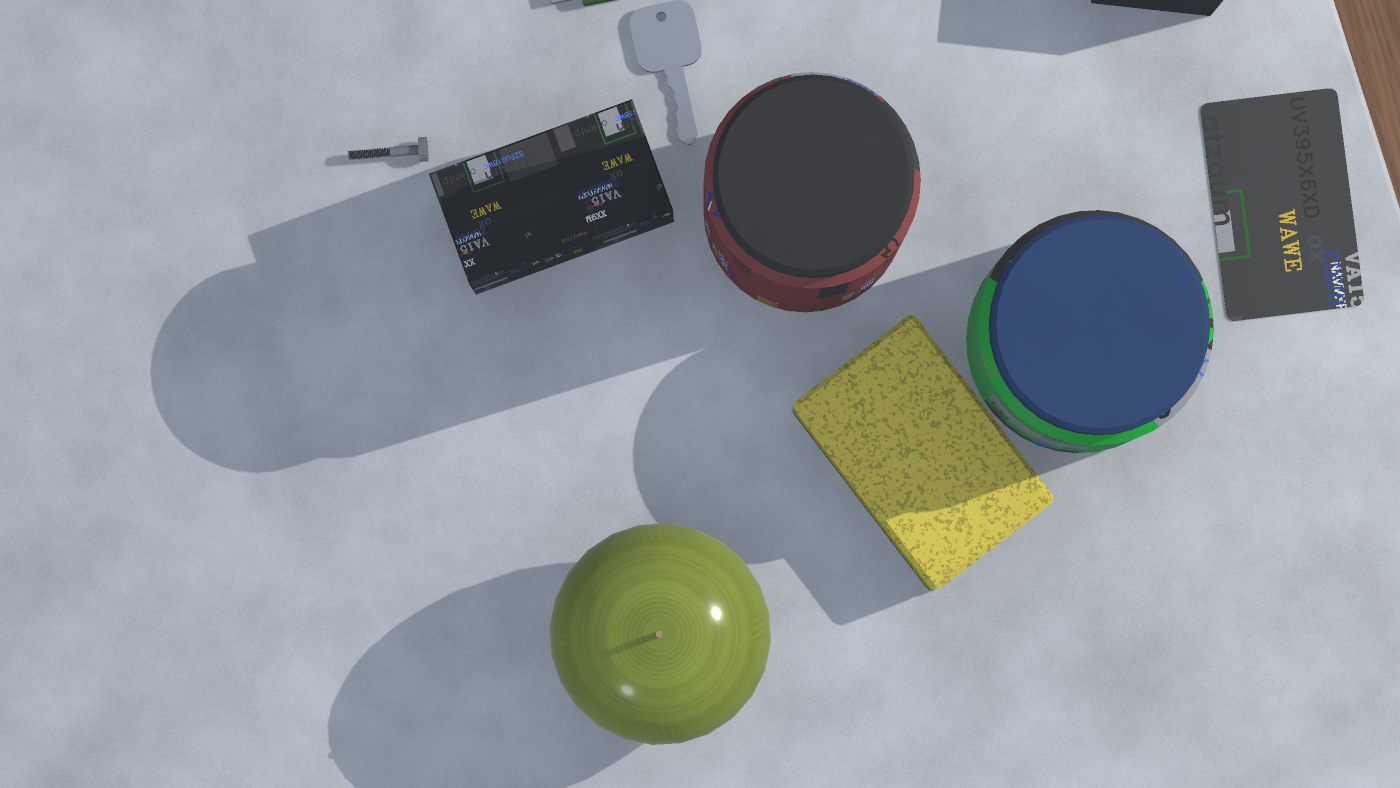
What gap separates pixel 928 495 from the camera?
1.659m

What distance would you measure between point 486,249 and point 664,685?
0.179 m

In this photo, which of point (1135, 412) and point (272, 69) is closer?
point (1135, 412)

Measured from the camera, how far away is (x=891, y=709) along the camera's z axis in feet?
5.522

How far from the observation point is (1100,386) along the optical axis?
5.220 ft

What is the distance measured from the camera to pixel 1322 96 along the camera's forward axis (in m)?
1.695

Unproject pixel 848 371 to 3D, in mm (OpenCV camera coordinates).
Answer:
(57, -9, 1661)

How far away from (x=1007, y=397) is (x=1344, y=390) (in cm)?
15.9

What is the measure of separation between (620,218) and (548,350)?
75mm

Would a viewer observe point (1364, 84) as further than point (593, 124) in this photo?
Yes

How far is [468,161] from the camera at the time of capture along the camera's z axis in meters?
1.644

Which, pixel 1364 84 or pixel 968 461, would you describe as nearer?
pixel 968 461

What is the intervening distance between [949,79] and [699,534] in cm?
21.0

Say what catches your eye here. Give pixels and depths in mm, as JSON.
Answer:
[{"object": "bolt", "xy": [394, 151], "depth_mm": 1688}, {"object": "sponge", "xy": [922, 453], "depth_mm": 1659}]

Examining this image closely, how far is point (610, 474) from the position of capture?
168.8 centimetres

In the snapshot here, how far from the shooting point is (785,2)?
169.8cm

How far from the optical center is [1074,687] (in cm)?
168.4

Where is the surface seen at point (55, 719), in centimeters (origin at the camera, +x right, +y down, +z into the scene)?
(-25.0, 12.6, 168.3)
